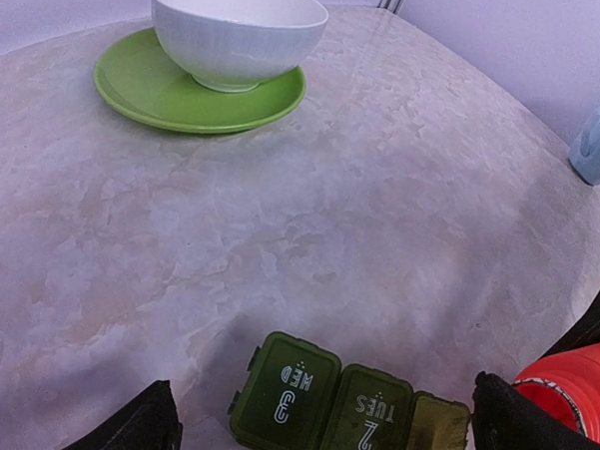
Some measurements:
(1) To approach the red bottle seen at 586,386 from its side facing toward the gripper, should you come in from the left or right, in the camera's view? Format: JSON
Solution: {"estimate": "left"}
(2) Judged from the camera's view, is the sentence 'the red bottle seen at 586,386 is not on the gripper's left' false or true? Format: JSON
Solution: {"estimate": "true"}
